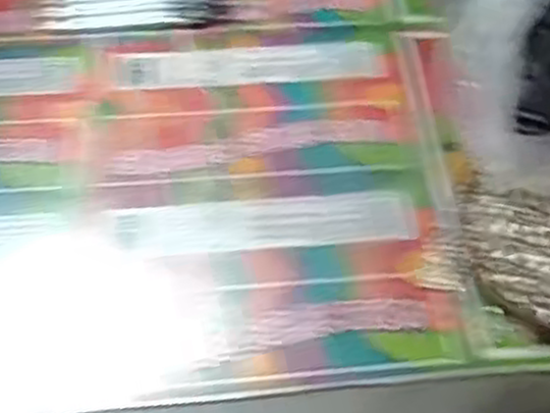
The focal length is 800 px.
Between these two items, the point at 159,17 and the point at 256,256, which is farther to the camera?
the point at 159,17

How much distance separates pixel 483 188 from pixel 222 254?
0.130 metres

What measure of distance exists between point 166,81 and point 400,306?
0.189 metres

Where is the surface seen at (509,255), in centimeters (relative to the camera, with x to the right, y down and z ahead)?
(10.7, 2.2, 36.2)

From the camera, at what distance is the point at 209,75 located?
458 millimetres

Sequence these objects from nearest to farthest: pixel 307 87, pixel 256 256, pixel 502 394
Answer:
pixel 502 394 < pixel 256 256 < pixel 307 87

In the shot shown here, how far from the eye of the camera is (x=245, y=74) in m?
0.459

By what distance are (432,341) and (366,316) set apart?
32 mm

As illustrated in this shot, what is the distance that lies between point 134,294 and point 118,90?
0.433ft

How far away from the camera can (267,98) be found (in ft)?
1.475

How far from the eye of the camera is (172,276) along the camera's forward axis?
0.383 metres

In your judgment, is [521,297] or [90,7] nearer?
[521,297]

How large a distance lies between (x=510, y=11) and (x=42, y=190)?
0.247 metres

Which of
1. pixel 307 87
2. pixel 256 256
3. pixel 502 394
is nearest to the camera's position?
pixel 502 394

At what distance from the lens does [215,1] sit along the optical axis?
0.492 m

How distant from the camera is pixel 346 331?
37.0cm

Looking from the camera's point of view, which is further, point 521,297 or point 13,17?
point 13,17

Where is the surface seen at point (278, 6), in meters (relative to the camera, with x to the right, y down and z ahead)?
(0.002, -0.125, 0.492)

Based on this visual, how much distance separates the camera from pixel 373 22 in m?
0.492

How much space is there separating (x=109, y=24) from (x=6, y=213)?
140 millimetres

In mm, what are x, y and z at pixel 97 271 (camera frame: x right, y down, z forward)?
(-84, 30, 385)

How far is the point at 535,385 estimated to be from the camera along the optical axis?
0.340 m

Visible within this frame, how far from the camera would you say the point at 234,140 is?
43.3 centimetres
